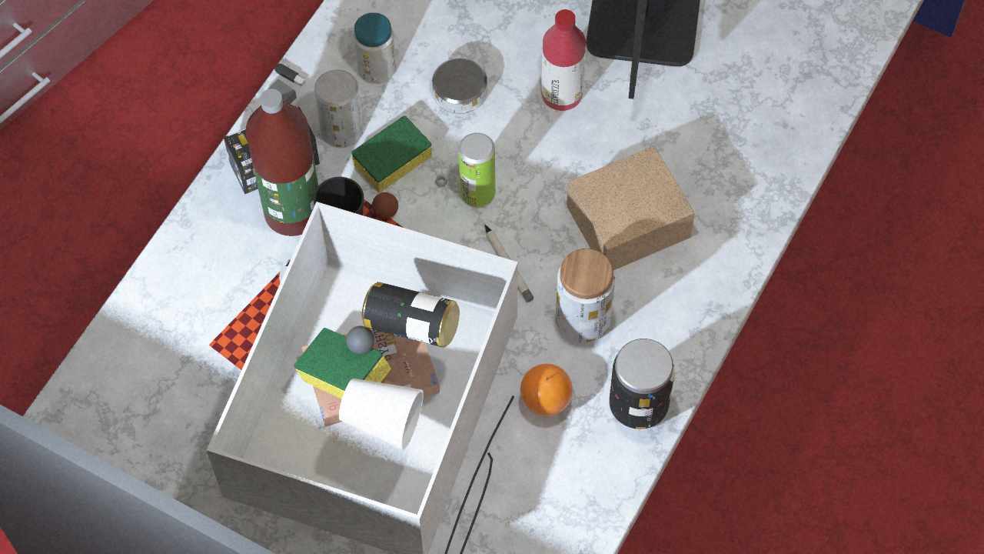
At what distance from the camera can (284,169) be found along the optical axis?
278.3cm

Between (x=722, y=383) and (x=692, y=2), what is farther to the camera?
(x=722, y=383)

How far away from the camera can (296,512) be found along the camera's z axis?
2706mm

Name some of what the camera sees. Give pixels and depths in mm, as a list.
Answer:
- bottle (282,163): 2768 mm
- ball (360,340): 2721 mm

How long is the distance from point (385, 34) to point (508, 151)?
25.8cm

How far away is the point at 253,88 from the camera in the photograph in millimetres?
3810

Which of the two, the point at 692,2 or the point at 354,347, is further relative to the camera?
the point at 692,2

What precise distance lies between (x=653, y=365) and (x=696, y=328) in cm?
19.5

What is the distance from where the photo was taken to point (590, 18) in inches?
122.91

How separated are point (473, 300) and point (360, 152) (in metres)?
0.297

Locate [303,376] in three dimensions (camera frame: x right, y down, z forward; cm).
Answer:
(-26.7, 14.1, 278.7)

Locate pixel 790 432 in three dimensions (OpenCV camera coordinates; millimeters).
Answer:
(525, 274, 3467)

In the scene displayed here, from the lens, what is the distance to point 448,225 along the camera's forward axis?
2960 millimetres

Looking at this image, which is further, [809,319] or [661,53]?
[809,319]

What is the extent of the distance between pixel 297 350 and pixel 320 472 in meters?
0.195

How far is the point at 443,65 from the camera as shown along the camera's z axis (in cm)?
305.2

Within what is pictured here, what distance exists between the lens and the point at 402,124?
9.848 ft

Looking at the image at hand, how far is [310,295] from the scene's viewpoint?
288.4 cm
